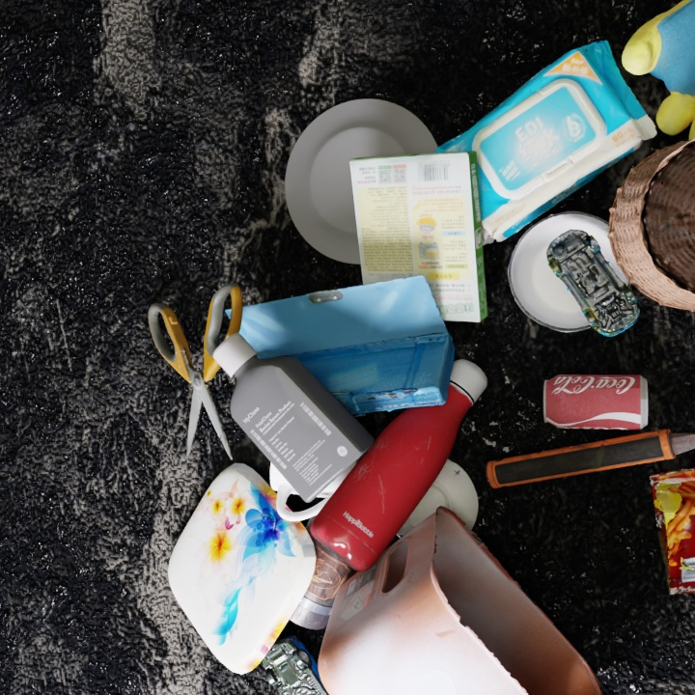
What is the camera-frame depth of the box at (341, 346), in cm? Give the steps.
Edge pixels: (256, 356), (445, 327)
True span across the line of sight ≈ 19.5 cm
Apparent span = √((445 − 256)² + (356 − 327)²) = 191 px
Focal length ≈ 890 px
Depth = focal length × true span / apparent span = 890 × 19.5 / 191 = 90.9 cm
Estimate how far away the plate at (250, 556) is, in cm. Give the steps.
Edge pixels: (301, 524), (213, 656)
True span across the line of sight ≈ 17.3 cm
Apparent span = √((301 − 213)² + (656 − 524)²) = 159 px
Depth = focal length × true span / apparent span = 890 × 17.3 / 159 = 96.8 cm
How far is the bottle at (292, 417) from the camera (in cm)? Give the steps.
Edge pixels: (226, 339), (347, 474)
True span across the line of sight ≈ 17.9 cm
Apparent span = √((347 − 226)² + (474 − 339)²) = 181 px
Depth = focal length × true span / apparent span = 890 × 17.9 / 181 = 88.0 cm
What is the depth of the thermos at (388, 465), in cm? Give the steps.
Edge pixels: (477, 366), (332, 556)
True span across the line of sight ≈ 24.0 cm
Apparent span = √((477 − 332)² + (556 − 366)²) = 239 px
Depth = focal length × true span / apparent span = 890 × 24.0 / 239 = 89.4 cm
